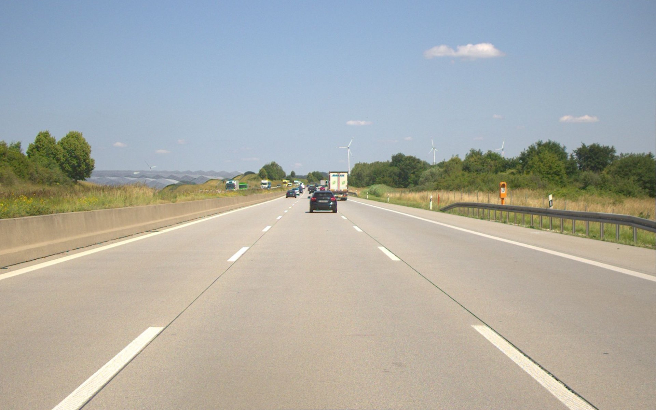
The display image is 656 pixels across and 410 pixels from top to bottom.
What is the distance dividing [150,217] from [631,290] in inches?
1028

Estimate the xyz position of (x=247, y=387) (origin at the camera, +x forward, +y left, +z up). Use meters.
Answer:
(8.86, 0.60, -1.41)

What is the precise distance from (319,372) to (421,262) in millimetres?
14049

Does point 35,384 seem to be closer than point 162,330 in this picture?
Yes

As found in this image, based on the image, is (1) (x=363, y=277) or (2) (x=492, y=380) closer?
(2) (x=492, y=380)

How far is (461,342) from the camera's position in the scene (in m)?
11.6

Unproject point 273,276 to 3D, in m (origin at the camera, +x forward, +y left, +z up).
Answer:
(19.81, 0.89, -1.27)

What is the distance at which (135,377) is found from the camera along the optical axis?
9287mm

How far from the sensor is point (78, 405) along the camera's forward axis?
8138 mm

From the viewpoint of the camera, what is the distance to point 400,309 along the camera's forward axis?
14542 mm

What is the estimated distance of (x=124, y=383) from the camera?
9.10 metres

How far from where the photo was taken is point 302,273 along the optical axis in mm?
20169

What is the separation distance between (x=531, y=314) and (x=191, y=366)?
5522mm

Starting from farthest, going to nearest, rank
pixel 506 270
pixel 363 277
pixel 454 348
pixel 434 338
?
pixel 506 270
pixel 363 277
pixel 434 338
pixel 454 348

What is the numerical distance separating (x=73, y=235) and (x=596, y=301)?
1587cm

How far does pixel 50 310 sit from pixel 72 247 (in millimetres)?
13560

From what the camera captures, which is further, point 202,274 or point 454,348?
point 202,274

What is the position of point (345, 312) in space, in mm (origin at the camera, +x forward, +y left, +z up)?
(14232, -238, -1345)

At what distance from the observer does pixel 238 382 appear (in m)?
9.06

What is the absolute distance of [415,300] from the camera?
15.7 metres

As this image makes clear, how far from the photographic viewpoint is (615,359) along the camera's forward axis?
10.3 meters

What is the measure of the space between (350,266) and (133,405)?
14.3m

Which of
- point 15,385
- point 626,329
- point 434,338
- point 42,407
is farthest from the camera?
point 626,329
